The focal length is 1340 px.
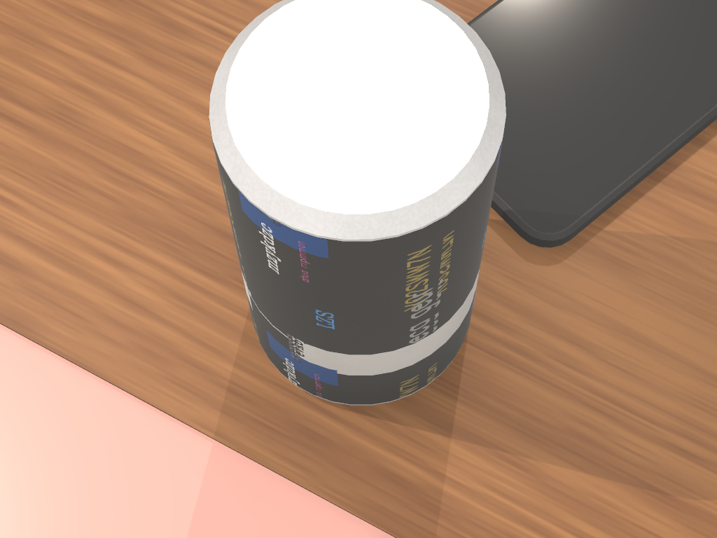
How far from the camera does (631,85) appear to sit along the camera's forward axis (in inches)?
16.77

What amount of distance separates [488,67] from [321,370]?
0.11m

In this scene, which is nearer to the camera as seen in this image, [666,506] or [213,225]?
[666,506]

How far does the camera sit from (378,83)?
0.29 metres

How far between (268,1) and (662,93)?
13.4 centimetres

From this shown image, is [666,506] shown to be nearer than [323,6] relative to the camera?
No

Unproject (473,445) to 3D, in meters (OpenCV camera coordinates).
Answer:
(0.033, 0.051, 0.388)

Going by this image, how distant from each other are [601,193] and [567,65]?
0.05 metres

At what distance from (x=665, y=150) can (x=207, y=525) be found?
180 millimetres

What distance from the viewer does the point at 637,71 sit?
0.43 metres

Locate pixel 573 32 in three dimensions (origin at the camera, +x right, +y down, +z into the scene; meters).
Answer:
(0.070, -0.077, 0.434)

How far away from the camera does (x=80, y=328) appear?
0.40 m

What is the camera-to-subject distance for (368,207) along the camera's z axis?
0.28 m

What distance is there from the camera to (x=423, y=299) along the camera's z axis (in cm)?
32.5

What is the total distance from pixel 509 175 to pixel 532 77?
0.119ft

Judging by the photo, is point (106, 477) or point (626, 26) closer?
point (106, 477)

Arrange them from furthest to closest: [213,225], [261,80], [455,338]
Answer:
[213,225], [455,338], [261,80]

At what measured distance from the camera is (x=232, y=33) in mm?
445

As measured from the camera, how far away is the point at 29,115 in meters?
0.43

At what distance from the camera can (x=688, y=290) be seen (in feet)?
1.33

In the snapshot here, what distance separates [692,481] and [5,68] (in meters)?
0.25

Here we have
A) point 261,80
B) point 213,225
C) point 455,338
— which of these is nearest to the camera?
point 261,80

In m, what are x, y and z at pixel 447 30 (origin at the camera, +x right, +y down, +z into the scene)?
(0.020, -0.053, 0.300)
